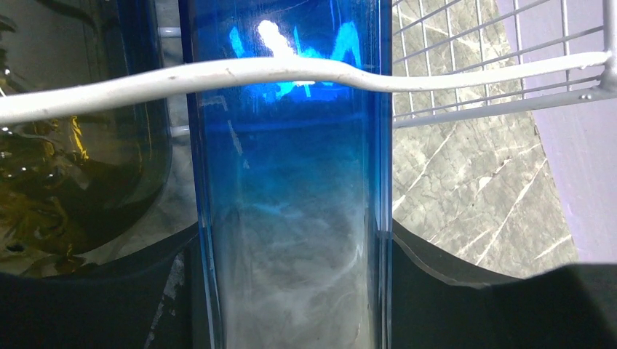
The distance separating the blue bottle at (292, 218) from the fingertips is 6 centimeters.
